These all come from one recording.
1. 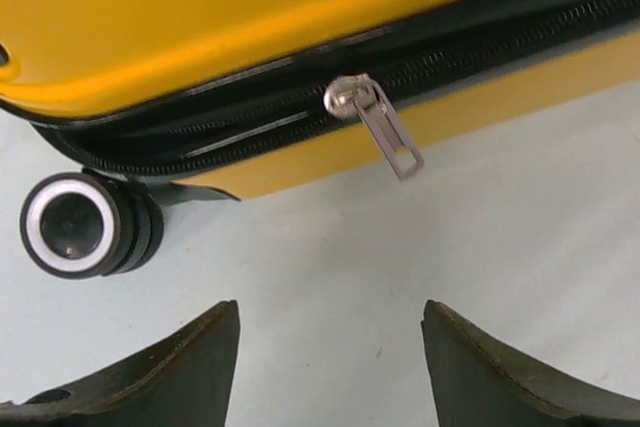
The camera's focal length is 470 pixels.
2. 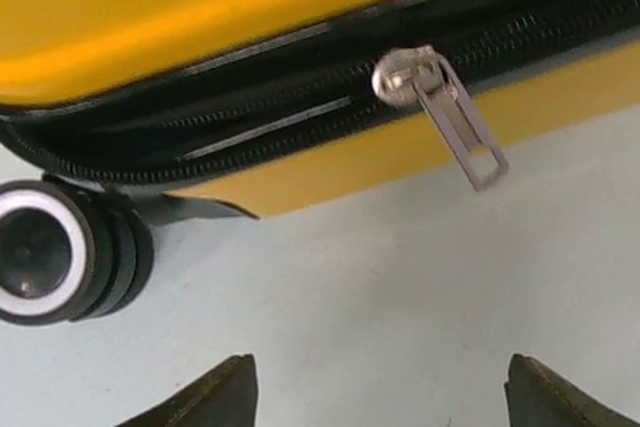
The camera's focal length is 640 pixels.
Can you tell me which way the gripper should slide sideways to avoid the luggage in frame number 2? Right.
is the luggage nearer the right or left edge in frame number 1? Left.
